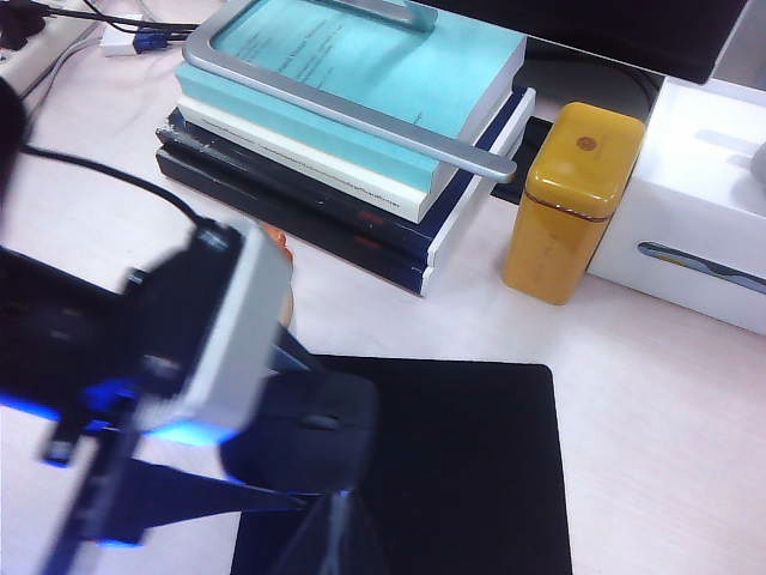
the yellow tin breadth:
0.059 meters
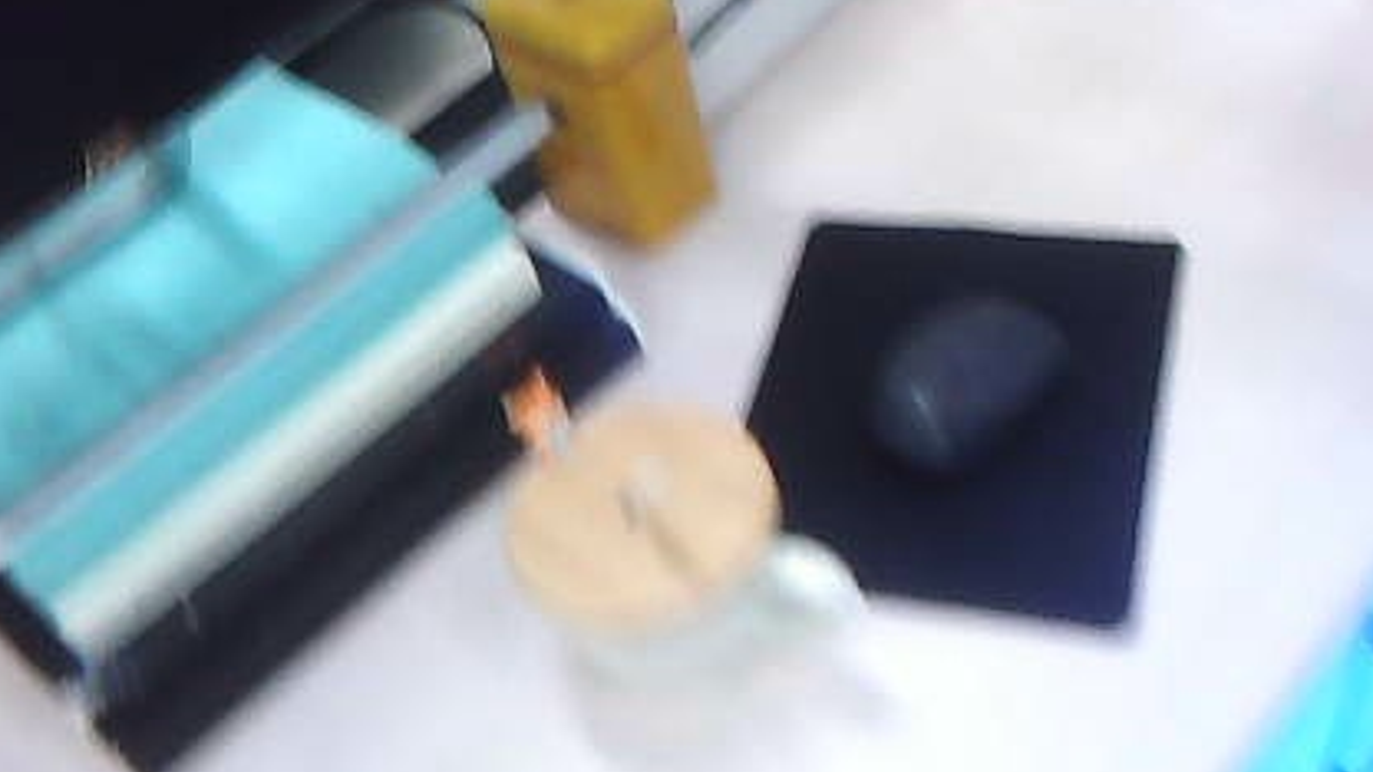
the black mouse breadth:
0.066 meters
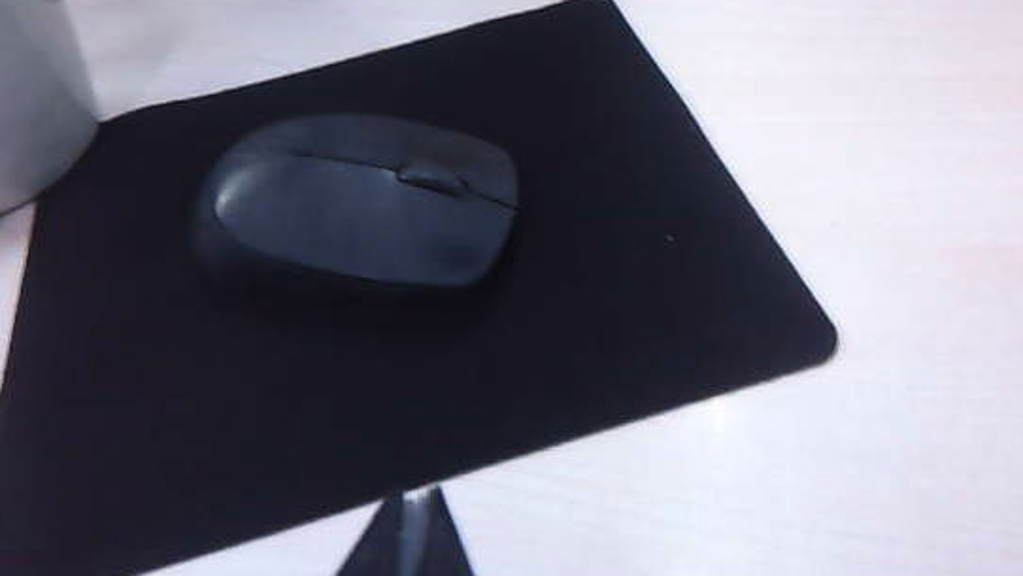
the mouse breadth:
0.055 meters
